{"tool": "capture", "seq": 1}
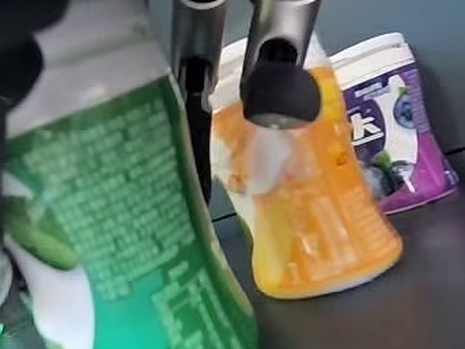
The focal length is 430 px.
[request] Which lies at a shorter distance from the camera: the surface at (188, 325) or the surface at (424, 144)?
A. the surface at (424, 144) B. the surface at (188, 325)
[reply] B
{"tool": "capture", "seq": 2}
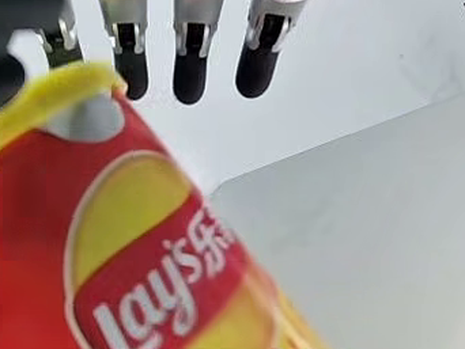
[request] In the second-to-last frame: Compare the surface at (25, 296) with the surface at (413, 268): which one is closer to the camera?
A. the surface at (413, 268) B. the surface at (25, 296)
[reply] B
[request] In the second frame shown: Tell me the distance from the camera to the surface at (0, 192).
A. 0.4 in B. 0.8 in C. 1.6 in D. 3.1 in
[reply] D
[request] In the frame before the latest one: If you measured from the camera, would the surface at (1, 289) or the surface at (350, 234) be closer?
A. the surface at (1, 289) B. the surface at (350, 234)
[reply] A
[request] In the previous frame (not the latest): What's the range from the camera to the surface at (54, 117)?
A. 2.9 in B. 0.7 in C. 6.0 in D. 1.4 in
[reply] A
